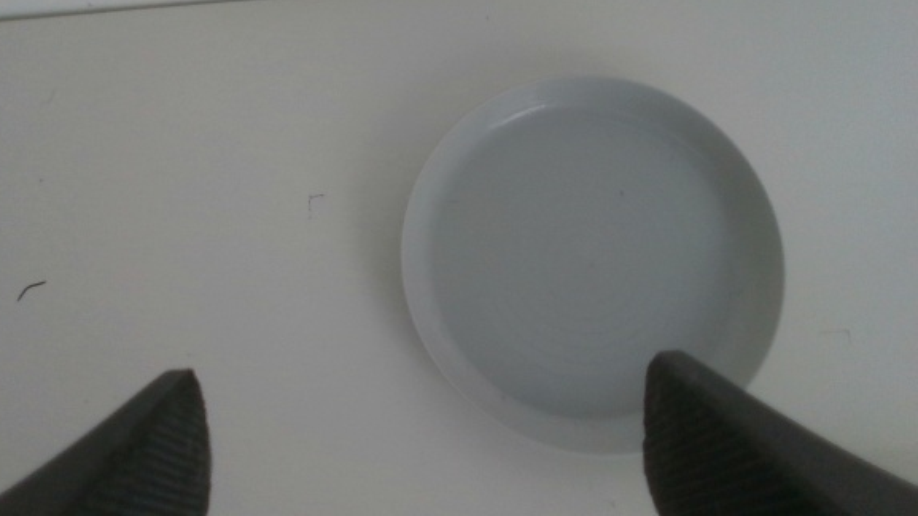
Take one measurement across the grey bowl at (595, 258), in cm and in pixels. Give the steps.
Actual size ≈ 19.6 cm
Edge pixels: (431, 357), (748, 164)
Size in the image = √((748 - 431)² + (357 - 164)²) = 371 px
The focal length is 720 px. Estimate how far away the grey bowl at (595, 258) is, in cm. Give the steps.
Depth = focal length × actual size / size in the image = 720 × 19.6 / 371 = 38.0 cm
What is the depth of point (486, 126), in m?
0.396
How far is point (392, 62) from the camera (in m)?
0.406
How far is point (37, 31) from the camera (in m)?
0.409
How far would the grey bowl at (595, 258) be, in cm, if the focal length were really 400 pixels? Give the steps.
Depth = focal length × actual size / size in the image = 400 × 19.6 / 371 = 21.1 cm
